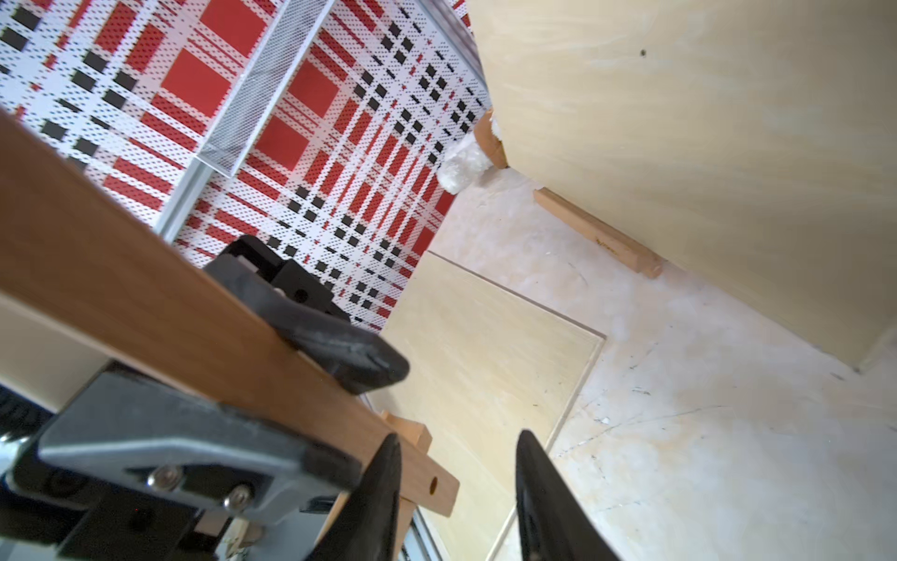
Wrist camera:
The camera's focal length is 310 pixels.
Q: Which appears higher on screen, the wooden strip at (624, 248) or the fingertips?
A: The wooden strip at (624, 248).
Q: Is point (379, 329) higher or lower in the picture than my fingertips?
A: Higher.
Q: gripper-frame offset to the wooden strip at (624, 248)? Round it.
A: Right: 0.17 metres / down: 0.03 metres / forward: 0.23 metres.
